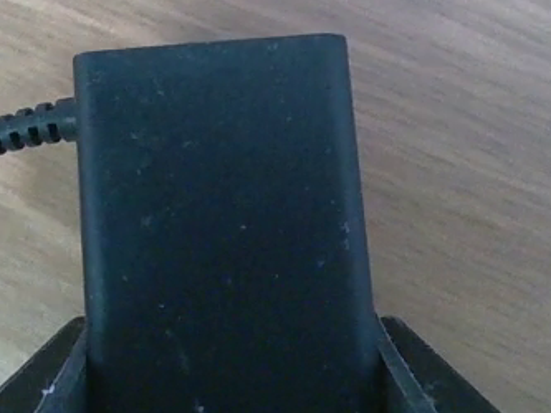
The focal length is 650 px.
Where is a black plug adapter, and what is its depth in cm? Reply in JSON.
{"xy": [229, 311], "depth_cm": 7.5}
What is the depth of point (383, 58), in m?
0.106
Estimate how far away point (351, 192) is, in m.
0.077
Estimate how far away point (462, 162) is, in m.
0.103
